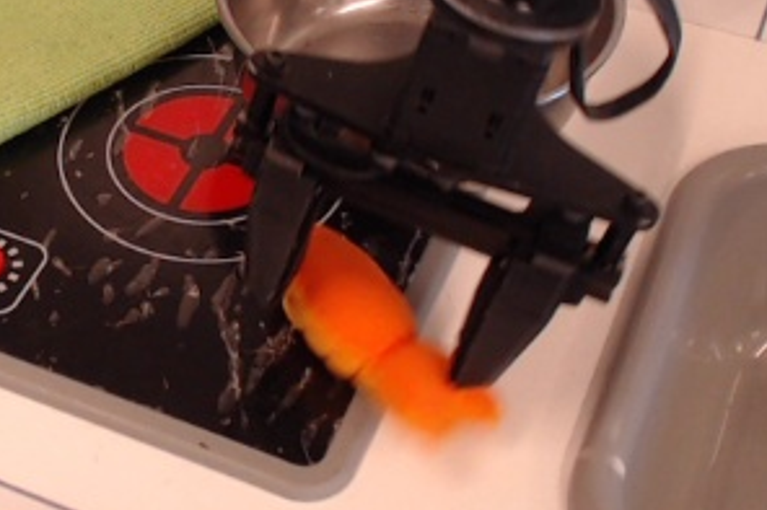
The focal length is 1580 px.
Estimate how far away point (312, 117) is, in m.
0.389
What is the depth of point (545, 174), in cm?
37.3
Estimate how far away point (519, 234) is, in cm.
38.3
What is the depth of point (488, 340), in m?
0.392
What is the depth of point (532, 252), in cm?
37.9
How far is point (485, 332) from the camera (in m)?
0.391
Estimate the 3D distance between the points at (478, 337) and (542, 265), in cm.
3.0
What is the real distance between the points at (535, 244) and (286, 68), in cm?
7.4
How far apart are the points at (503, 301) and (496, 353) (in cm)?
1.8
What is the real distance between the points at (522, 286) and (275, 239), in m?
0.062
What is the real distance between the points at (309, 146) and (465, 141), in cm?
4.0
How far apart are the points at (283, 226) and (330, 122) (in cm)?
3.0
